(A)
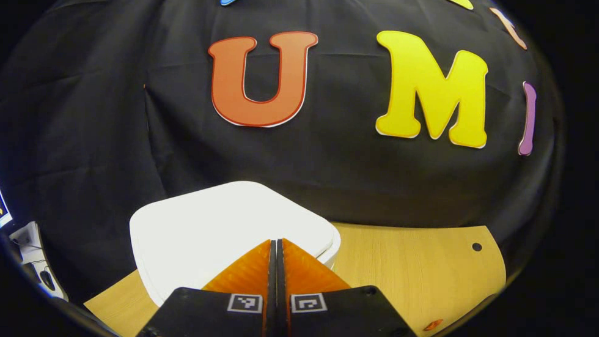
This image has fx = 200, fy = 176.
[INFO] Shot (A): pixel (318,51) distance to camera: 38 cm
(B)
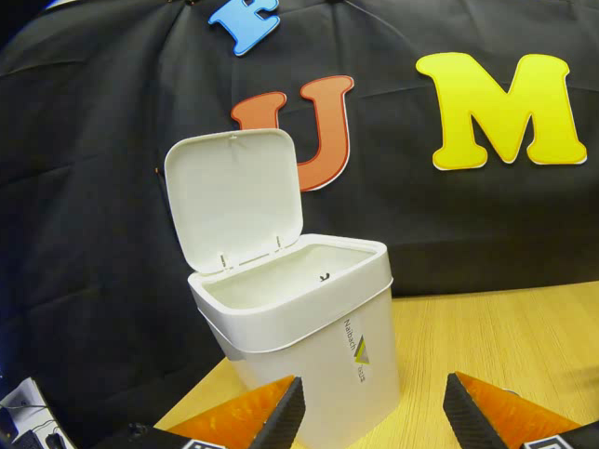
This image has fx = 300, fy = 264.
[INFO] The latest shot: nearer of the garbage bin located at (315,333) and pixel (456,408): pixel (456,408)
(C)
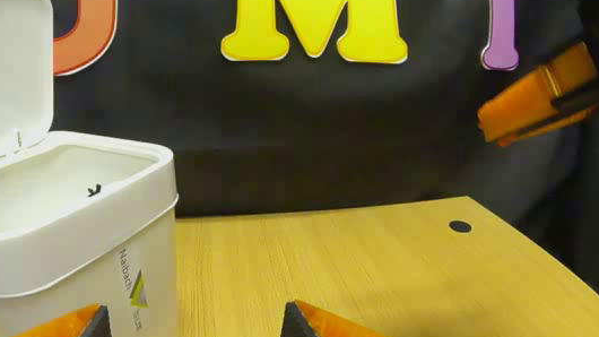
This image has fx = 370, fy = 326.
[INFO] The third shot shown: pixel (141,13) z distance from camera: 48 cm
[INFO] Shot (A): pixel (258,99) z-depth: 45 cm
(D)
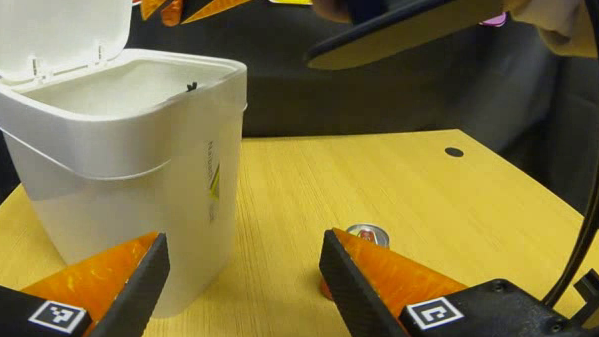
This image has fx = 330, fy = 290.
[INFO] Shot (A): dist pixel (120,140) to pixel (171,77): 30 cm
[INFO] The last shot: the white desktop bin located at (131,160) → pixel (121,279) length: 10 cm
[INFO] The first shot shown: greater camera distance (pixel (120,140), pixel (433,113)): pixel (120,140)
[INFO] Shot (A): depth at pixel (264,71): 43 cm
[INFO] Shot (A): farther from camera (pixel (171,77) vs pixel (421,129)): pixel (171,77)
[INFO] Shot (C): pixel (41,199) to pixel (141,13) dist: 36 cm
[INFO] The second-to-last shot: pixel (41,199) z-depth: 30 cm
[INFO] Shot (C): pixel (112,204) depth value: 20 cm
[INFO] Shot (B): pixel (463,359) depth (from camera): 40 cm
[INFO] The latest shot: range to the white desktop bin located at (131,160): 17 cm
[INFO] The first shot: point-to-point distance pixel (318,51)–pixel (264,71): 15 cm
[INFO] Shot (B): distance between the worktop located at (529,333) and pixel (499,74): 60 cm
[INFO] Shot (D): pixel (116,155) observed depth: 16 cm
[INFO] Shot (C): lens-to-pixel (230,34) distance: 52 cm
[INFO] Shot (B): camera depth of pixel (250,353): 24 cm
